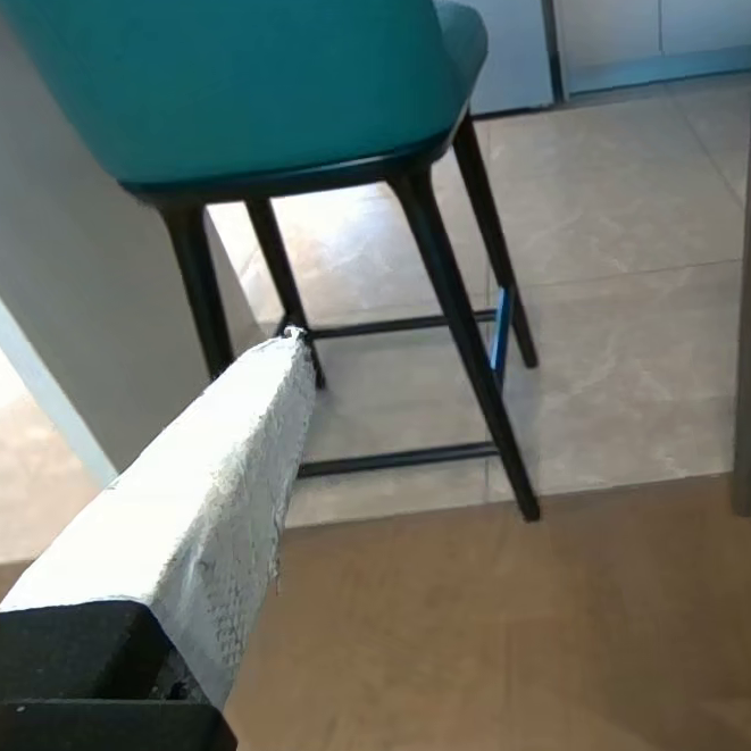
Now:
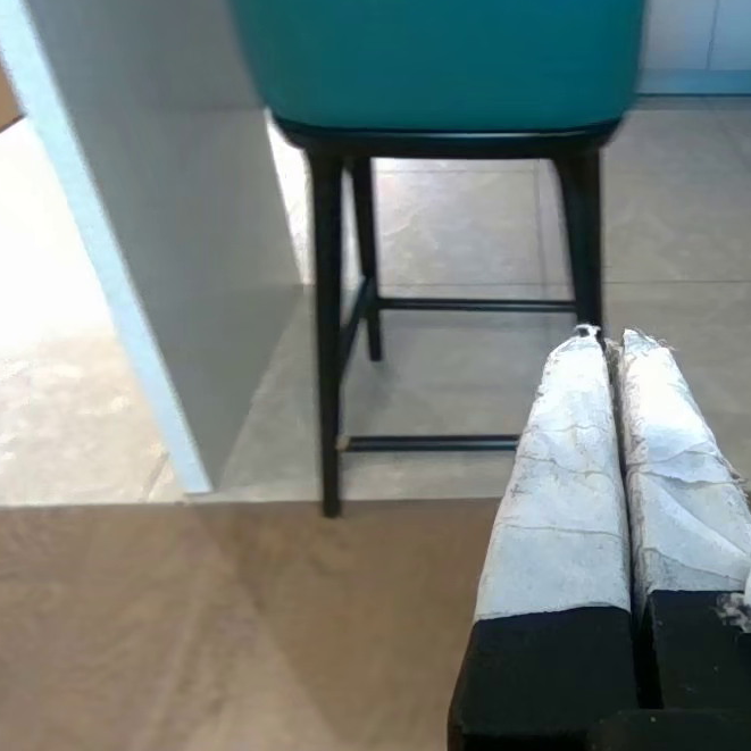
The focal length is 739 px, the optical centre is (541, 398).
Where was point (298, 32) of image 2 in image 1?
[101, 101]
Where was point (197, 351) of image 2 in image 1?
[123, 403]
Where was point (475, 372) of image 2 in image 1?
[413, 389]
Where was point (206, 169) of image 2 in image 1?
[118, 230]
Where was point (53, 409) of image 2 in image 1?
[22, 470]
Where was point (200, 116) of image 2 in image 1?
[104, 181]
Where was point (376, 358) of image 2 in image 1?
[319, 387]
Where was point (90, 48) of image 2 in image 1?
out of view
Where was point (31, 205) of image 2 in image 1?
hidden
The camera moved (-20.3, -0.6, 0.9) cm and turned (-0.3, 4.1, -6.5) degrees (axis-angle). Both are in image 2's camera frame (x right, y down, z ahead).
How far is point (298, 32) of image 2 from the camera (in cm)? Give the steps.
Same point in image 1: (101, 101)
Lens distortion: small
Corrected for the turn = (101, 101) rotated by (0.3, -4.1, 6.5) degrees = (64, 30)
Shift in x = 64 - 298 = -234 px
Pixels from centre = 64 - 541 = -477 px
Depth = (focal length · move right - pixels from centre · move ahead) / shift = (739 · (-20.3) - (-477) · 0.9) / (-234) = (-15001.7 - (-429.3)) / (-234) = -14572.4 / (-234) = 62.3 cm
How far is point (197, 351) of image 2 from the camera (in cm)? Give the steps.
Same point in image 1: (123, 403)
Lens distortion: small
Corrected for the turn = (123, 403) rotated by (0.3, -4.1, 6.5) degrees = (53, 347)
Shift in x = 53 - 197 = -144 px
Pixels from centre = 53 - 541 = -488 px
Depth = (focal length · move right - pixels from centre · move ahead) / shift = (739 · (-20.3) - (-488) · 0.9) / (-144) = (-15001.7 - (-439.2)) / (-144) = -14562.5 / (-144) = 101.1 cm
